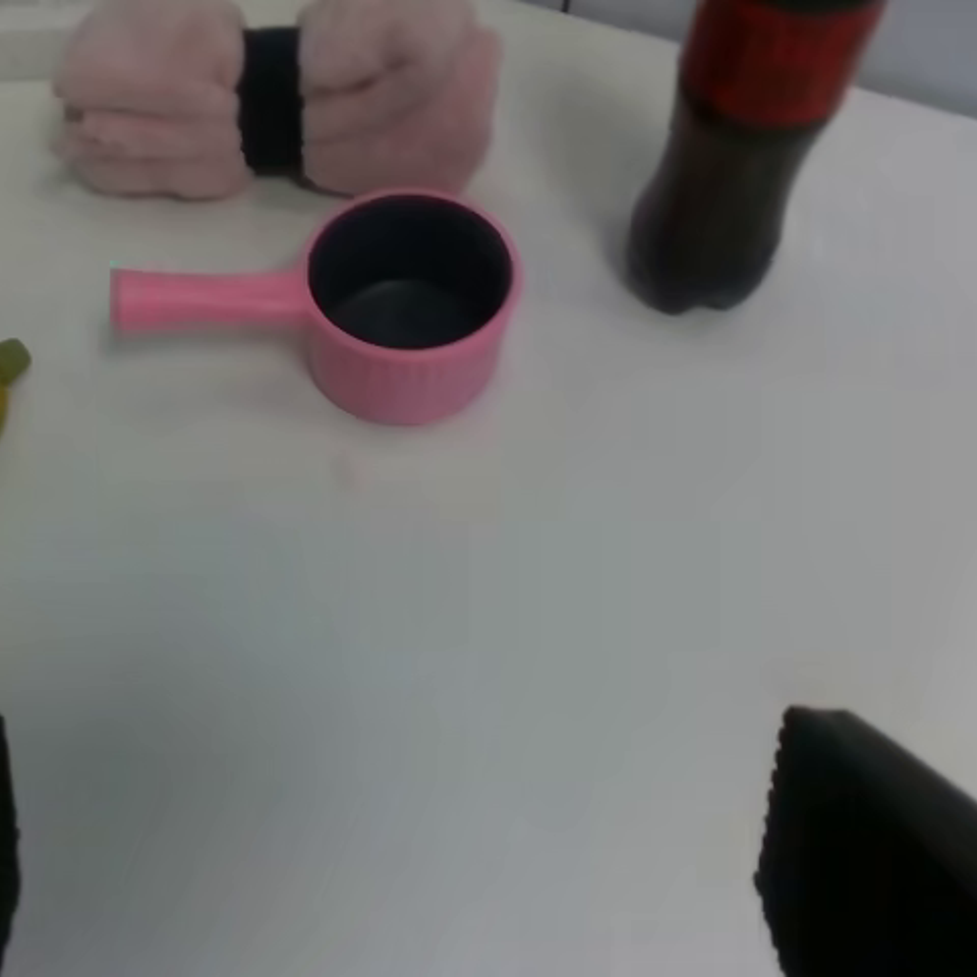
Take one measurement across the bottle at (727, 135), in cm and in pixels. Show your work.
Actual size ≈ 5.2 cm
Edge pixels: (675, 112), (798, 167)
Size in pixels = √((798 - 675)² + (167 - 112)²) = 135 px
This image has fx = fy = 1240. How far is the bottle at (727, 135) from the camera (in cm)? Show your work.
Depth = focal length · actual size / size in pixels = 1240 · 5.2 / 135 = 47.8 cm
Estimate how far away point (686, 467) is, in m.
0.510
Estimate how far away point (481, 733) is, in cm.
44.5
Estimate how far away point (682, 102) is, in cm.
47.3
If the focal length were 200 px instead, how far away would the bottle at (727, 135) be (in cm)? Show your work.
Depth = focal length · actual size / size in pixels = 200 · 5.2 / 135 = 7.7 cm
